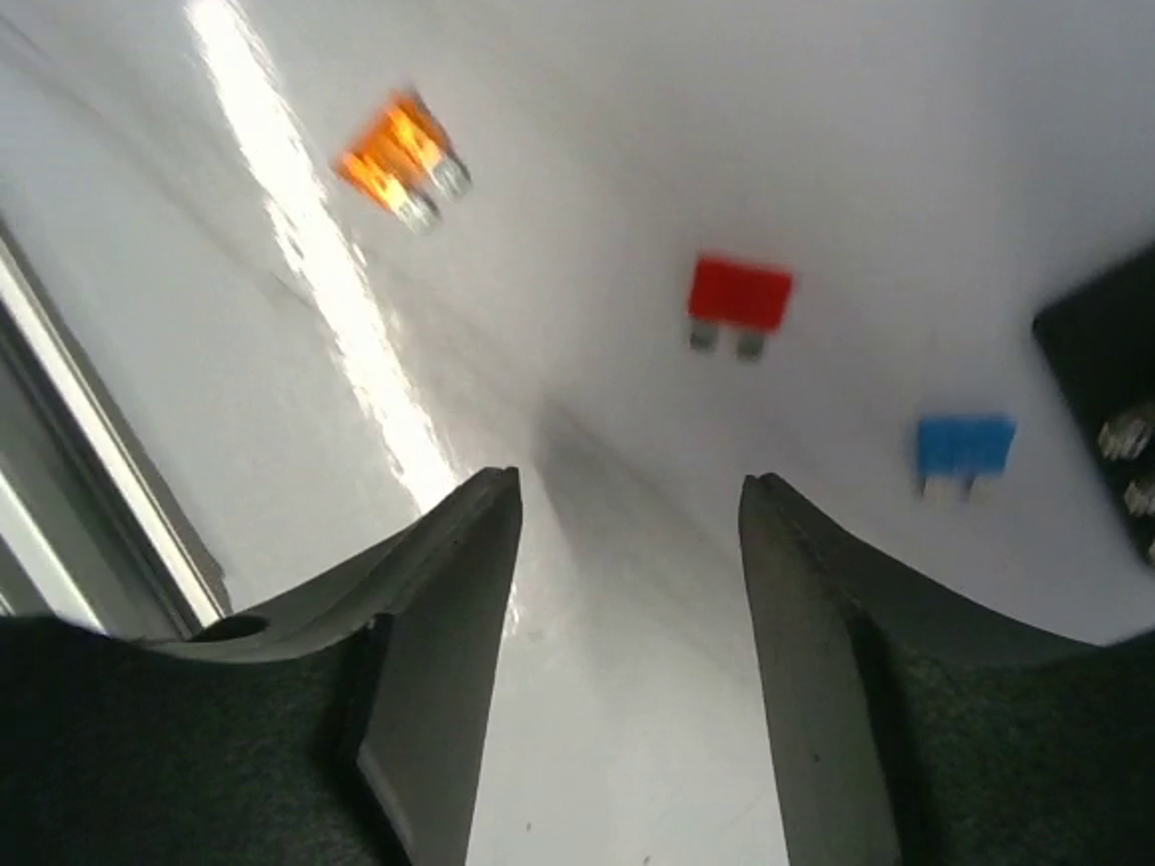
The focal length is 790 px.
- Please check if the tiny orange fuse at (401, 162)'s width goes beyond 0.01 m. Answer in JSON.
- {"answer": true}
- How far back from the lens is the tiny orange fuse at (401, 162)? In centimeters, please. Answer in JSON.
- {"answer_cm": 14.7}
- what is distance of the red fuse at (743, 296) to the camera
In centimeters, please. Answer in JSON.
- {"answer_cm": 15.3}
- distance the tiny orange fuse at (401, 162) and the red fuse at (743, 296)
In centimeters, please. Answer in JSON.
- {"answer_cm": 7.0}
